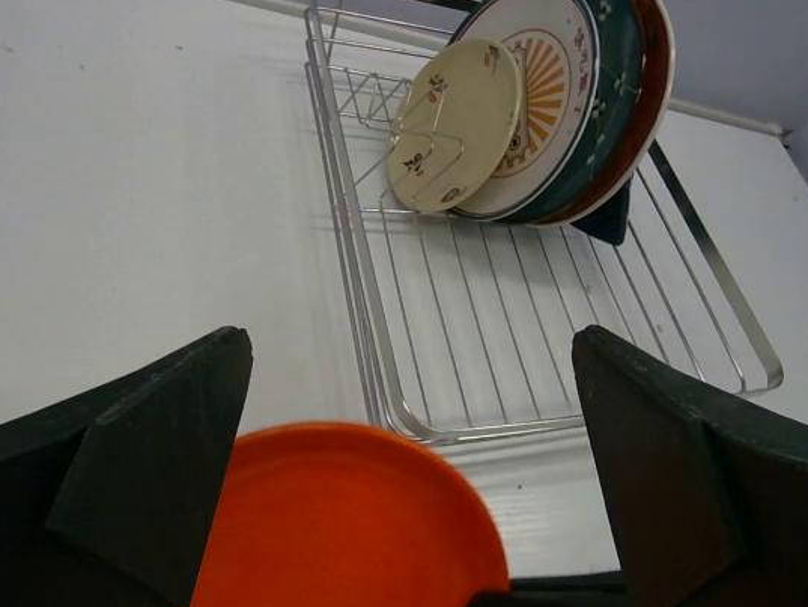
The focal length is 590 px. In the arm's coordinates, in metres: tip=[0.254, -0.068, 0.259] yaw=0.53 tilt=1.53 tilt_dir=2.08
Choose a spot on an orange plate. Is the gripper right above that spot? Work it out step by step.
Orange plate: pixel (345, 521)
Going straight down, the gripper lands at: (337, 441)
Offset right in the picture ~ 0.012 m
Offset up in the picture ~ -0.020 m
Picture right, in the arm's axes = (cos(yaw), sin(yaw)) = (cos(0.53), sin(0.53)) = (0.863, 0.506)
Picture up, in the arm's axes = (-sin(yaw), cos(yaw)) = (-0.506, 0.863)
Move = offset right * picture right + offset up * picture up = 0.012 * (0.863, 0.506) + (-0.020) * (-0.506, 0.863) = (0.020, -0.011) m
Goal = tip + move = (0.254, -0.068) + (0.020, -0.011) = (0.274, -0.079) m
Distance to move = sqrt(0.020**2 + (-0.011)**2) = 0.023 m
Lined up (within 0.02 m)? 0.023 >= 0.02, so no
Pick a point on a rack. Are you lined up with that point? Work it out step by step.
Rack: pixel (468, 311)
Going straight down, the gripper lands at: (337, 441)
Offset right in the picture ~ 0.133 m
Offset up in the picture ~ 0.184 m
Picture right, in the arm's axes = (cos(yaw), sin(yaw)) = (cos(0.53), sin(0.53)) = (0.863, 0.506)
Picture up, in the arm's axes = (-sin(yaw), cos(yaw)) = (-0.506, 0.863)
Move = offset right * picture right + offset up * picture up = 0.133 * (0.863, 0.506) + 0.184 * (-0.506, 0.863) = (0.022, 0.226) m
Goal = tip + move = (0.254, -0.068) + (0.022, 0.226) = (0.276, 0.158) m
Distance to move = sqrt(0.022**2 + 0.226**2) = 0.227 m
Lined up (within 0.02 m)? 0.227 >= 0.02, so no
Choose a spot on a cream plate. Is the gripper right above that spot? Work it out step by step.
Cream plate: pixel (455, 122)
Going straight down, the gripper lands at: (337, 441)
Offset right in the picture ~ 0.091 m
Offset up in the picture ~ 0.310 m
Picture right, in the arm's axes = (cos(yaw), sin(yaw)) = (cos(0.53), sin(0.53)) = (0.863, 0.506)
Picture up, in the arm's axes = (-sin(yaw), cos(yaw)) = (-0.506, 0.863)
Move = offset right * picture right + offset up * picture up = 0.091 * (0.863, 0.506) + 0.310 * (-0.506, 0.863) = (-0.078, 0.314) m
Goal = tip + move = (0.254, -0.068) + (-0.078, 0.314) = (0.176, 0.246) m
Distance to move = sqrt((-0.078)**2 + 0.314**2) = 0.324 m
Lined up (within 0.02 m)? 0.324 >= 0.02, so no
